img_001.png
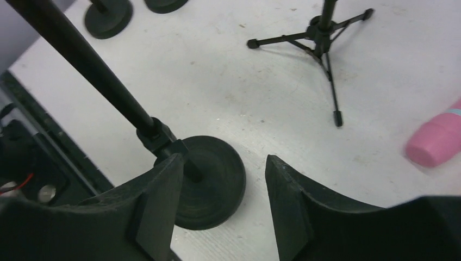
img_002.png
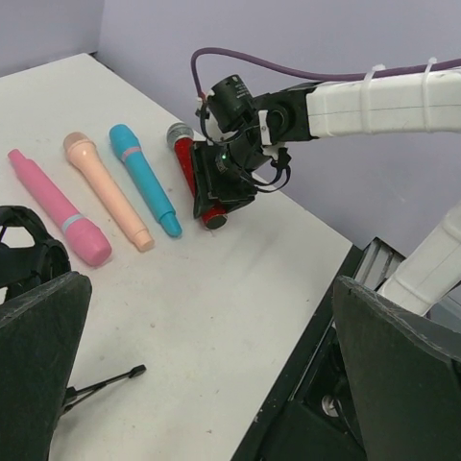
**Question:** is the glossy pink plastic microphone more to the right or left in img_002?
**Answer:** left

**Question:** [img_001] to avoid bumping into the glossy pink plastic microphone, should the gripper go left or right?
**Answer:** left

